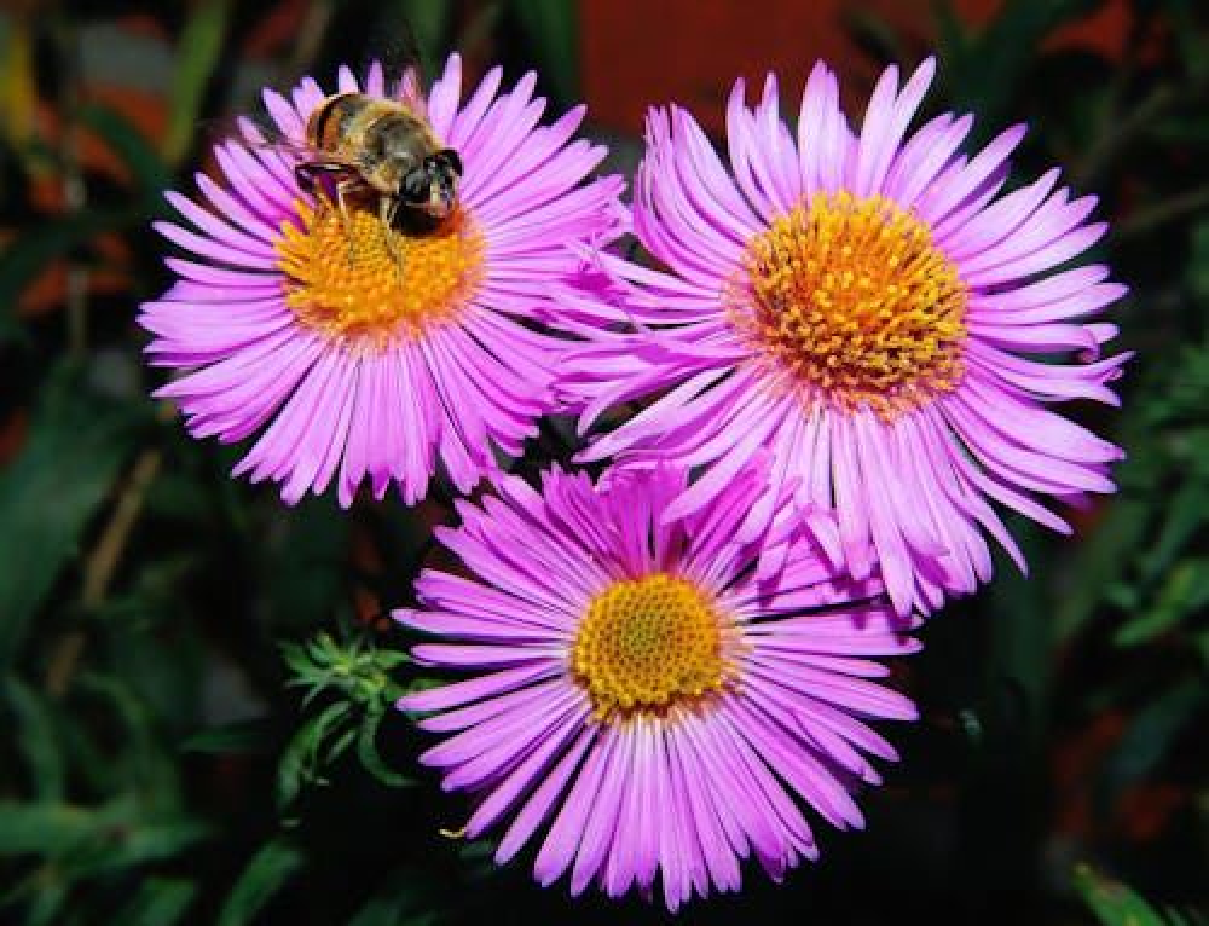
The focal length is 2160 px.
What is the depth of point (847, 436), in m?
0.159
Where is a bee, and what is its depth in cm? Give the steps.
Pixel: (380, 163)
Edges: (308, 117), (450, 211)
Size in the image = sqrt((450 - 308)^2 + (211 - 117)^2) = 170 px
True size ≈ 1.3 cm
Depth = focal length * true size / size in the image = 2160 * 1.3 / 170 = 16.5 cm
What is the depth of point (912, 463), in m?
0.158
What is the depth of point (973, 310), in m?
0.163
